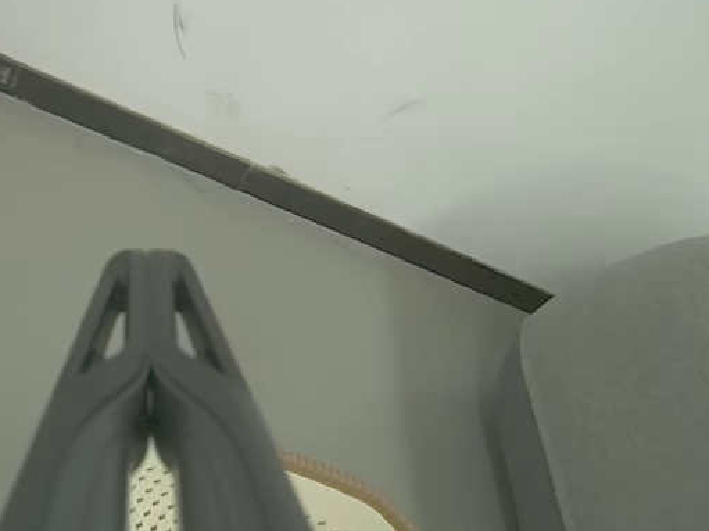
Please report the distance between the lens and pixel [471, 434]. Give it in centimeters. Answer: I'd estimate 85.7 centimeters.
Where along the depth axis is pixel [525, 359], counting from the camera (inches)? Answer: I'd say 32.1 inches.
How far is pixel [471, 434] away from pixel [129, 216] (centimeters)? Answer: Looks like 45.7 centimeters.
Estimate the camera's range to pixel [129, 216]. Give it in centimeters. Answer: Approximately 74.6 centimeters.
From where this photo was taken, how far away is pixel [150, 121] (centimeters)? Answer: 81.2 centimeters from the camera.
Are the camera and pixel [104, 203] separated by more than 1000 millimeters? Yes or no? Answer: no
